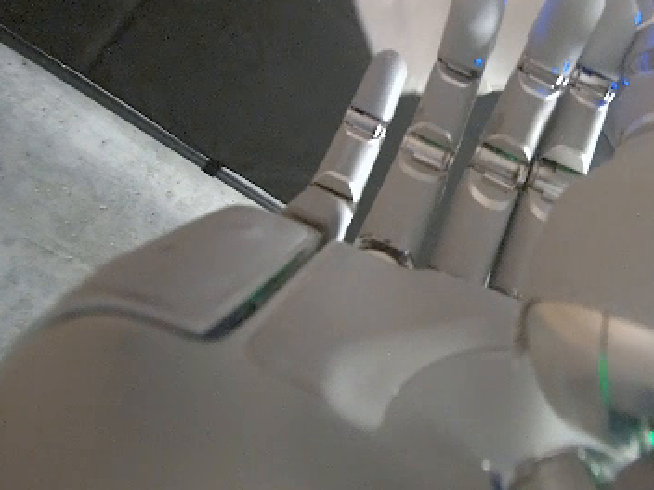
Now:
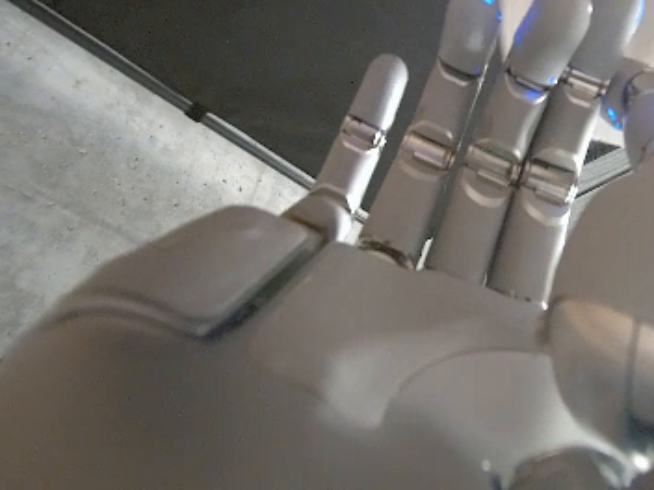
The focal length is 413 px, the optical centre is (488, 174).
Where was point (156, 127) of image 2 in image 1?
[174, 183]
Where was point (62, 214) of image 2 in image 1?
[79, 268]
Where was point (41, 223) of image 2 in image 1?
[59, 277]
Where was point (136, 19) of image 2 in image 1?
[160, 82]
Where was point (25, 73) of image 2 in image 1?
[56, 135]
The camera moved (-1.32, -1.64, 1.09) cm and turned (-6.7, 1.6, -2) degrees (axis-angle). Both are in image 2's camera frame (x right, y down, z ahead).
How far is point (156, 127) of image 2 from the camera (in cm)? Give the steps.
Same point in image 1: (174, 183)
Lens distortion: small
With the camera's turn undone = (174, 183) rotated by (6.7, -1.6, 2) degrees = (154, 123)
Parallax in y = 123 − 127 = -4 px, too small to triangulate
Depth by eye ≈ 73.0 cm
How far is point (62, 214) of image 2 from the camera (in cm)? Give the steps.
Same point in image 1: (79, 268)
Lens distortion: small, but non-square pixels can throw off triangulation
Depth by eye ≈ 56.6 cm
